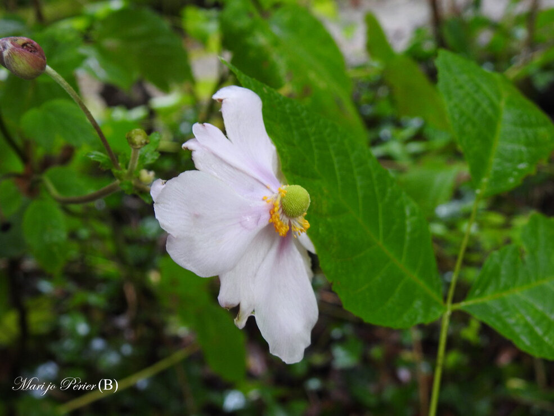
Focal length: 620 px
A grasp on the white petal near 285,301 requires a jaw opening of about 1.4 centimetres.
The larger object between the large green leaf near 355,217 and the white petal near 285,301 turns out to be the large green leaf.
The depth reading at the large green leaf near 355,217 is 16.0 centimetres.
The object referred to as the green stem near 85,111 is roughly 2.9 centimetres long.
